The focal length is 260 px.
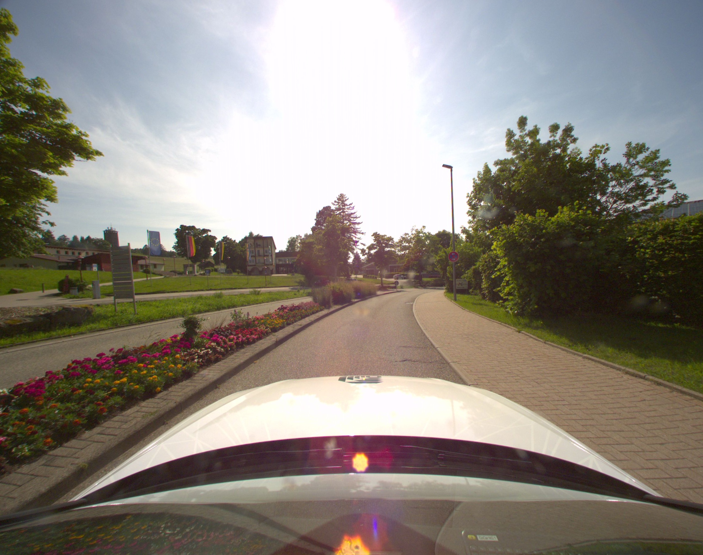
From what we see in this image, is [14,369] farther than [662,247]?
No

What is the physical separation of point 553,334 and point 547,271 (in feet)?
6.76

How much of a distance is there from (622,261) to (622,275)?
163cm

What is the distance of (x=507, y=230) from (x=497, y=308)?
3679mm

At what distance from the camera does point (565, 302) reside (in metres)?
7.20

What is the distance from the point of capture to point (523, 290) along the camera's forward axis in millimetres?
7164

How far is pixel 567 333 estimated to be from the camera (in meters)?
5.60

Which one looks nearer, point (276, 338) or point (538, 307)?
point (276, 338)

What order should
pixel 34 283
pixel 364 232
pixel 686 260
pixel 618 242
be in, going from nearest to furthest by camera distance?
pixel 686 260
pixel 618 242
pixel 34 283
pixel 364 232

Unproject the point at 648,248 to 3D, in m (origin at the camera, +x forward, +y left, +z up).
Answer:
(6.19, -6.88, 0.64)

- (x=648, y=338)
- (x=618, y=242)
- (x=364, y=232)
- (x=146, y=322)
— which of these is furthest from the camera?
(x=364, y=232)

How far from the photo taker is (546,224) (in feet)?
20.5

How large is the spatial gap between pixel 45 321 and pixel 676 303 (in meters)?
16.0

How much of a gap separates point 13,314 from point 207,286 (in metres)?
34.6

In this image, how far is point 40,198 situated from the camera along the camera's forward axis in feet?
28.5

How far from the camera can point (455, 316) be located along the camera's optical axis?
9.43m

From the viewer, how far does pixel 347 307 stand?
14.0 meters

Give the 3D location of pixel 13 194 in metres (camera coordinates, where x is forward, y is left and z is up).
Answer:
(8.31, 10.82, 2.53)

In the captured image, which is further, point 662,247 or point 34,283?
point 34,283

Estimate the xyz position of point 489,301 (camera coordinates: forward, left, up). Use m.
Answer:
(13.06, -6.61, -1.26)

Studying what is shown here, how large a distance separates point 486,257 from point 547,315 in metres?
5.84

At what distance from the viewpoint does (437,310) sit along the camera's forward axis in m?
11.5

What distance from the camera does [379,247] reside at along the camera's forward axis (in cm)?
4535
